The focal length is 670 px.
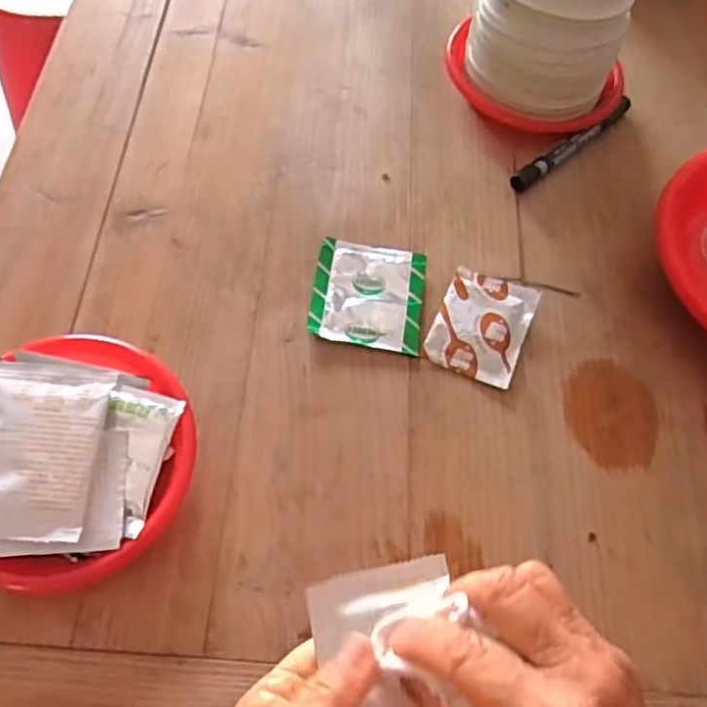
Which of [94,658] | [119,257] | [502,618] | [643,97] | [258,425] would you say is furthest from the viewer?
[643,97]

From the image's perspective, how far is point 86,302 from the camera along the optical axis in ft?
1.45

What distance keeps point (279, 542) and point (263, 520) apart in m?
0.02

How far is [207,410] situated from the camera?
1.352 feet

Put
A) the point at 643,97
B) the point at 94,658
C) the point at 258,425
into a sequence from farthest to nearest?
the point at 643,97
the point at 258,425
the point at 94,658

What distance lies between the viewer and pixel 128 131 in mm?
513

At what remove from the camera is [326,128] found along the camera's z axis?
0.53m

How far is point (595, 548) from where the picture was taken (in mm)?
388

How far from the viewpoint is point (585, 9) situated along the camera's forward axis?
47.5 cm

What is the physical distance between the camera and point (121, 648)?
353mm

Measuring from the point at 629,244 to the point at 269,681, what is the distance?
0.38 metres

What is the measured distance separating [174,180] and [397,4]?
11.01 inches

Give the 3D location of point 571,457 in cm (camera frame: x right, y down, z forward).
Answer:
(13.4, 6.4, 41.2)

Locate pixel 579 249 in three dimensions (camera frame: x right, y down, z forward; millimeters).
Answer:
(165, -76, 488)

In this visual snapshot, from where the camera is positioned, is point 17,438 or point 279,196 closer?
point 17,438

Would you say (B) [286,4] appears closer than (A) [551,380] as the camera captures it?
No

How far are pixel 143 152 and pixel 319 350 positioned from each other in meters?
0.21

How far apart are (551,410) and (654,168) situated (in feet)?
0.79

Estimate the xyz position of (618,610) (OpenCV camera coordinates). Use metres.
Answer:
(0.147, 0.143, 0.373)

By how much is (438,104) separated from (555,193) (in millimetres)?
121

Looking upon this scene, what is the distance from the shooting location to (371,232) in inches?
18.99

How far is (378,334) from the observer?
44.1cm

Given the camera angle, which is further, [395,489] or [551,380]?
[551,380]
